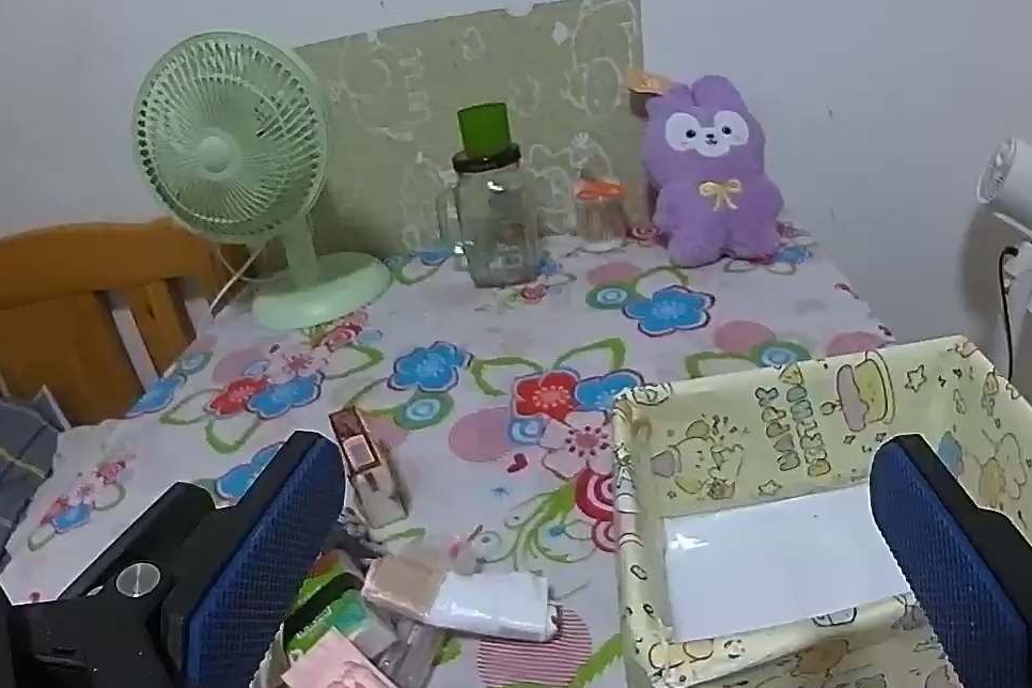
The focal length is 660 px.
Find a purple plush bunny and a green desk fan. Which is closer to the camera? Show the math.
Purple plush bunny: pixel (703, 146), depth: about 67.5 cm
Green desk fan: pixel (228, 122), depth: about 52.0 cm
Depths: 52.0 < 67.5
Closer to the camera: green desk fan
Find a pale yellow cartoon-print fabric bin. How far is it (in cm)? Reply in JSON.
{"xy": [785, 431], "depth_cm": 31.9}
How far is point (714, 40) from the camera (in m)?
0.73
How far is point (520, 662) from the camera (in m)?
0.27
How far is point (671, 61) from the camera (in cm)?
74.3
